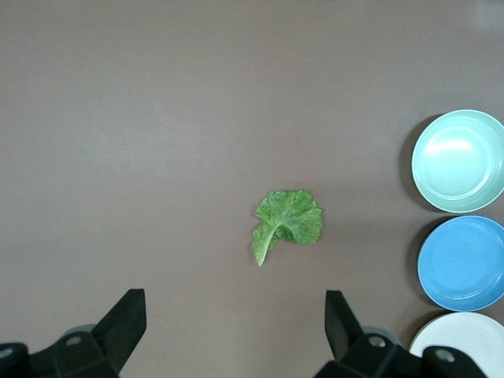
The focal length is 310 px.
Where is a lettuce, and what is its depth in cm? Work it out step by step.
Location: (289, 213)
Edges: (253, 234), (316, 206)
Size in the image = √((316 − 253)² + (234 − 206)²) = 69 px
Real size ≈ 13.9 cm
Distance = focal length × real size / size in the image = 310 × 13.9 / 69 = 62.4 cm
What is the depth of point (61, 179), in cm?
61.2
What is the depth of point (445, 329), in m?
0.636
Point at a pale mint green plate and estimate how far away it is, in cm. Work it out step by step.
Location: (457, 161)
Edges: (457, 110), (457, 212)
Size in the image = 212 − 110 = 102 px
Real size ≈ 19.7 cm
Distance = focal length × real size / size in the image = 310 × 19.7 / 102 = 59.9 cm
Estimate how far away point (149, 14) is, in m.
0.579
